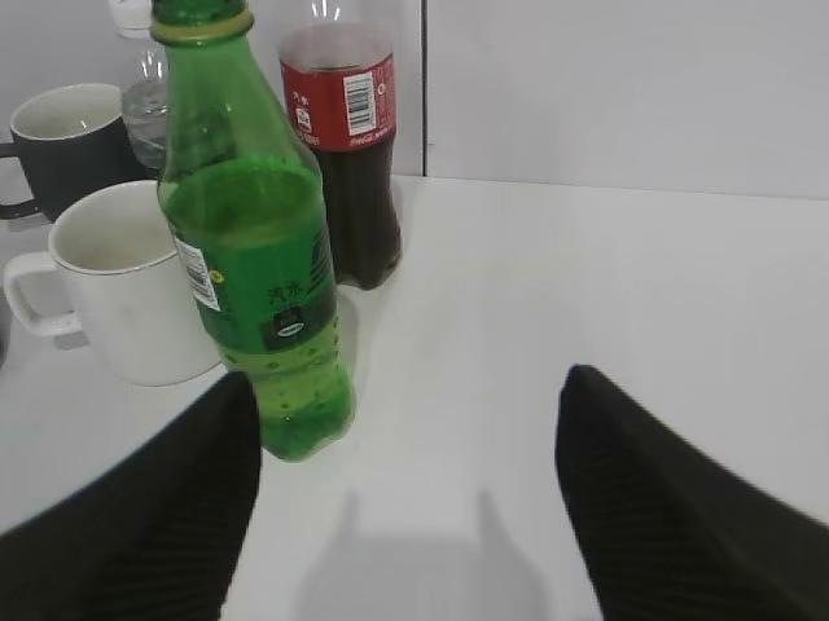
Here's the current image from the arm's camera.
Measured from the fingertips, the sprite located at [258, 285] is 0.118 meters away.
